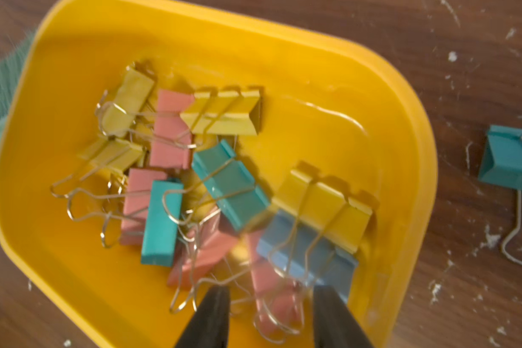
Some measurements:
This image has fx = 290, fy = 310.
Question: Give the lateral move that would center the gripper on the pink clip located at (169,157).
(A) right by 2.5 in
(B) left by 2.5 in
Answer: B

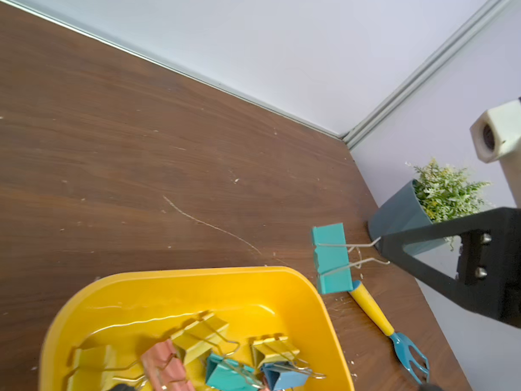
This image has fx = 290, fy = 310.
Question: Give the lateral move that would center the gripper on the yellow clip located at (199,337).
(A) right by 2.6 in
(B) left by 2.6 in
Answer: B

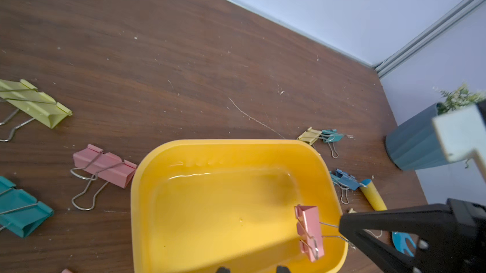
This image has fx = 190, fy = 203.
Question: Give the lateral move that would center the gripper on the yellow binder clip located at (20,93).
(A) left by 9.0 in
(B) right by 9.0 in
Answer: A

